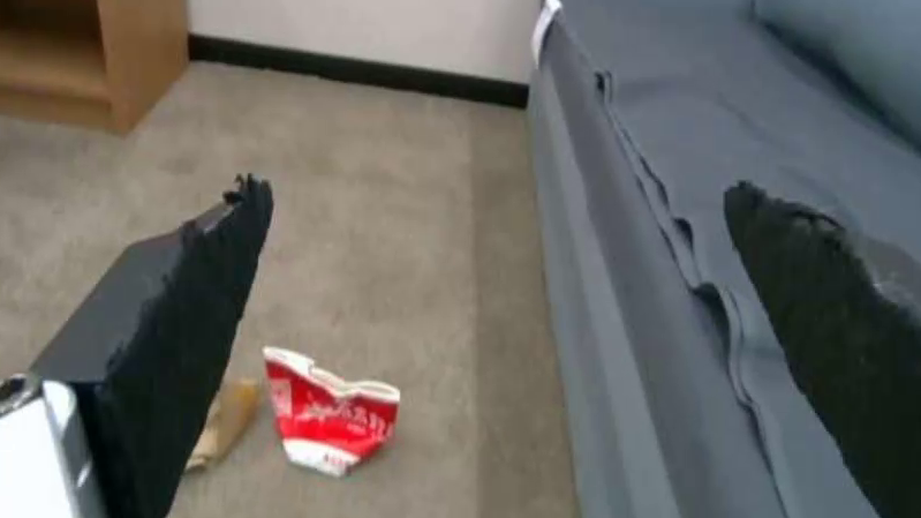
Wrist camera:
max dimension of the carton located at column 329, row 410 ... 0.146 m
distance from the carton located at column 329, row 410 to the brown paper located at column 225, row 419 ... 0.120 m
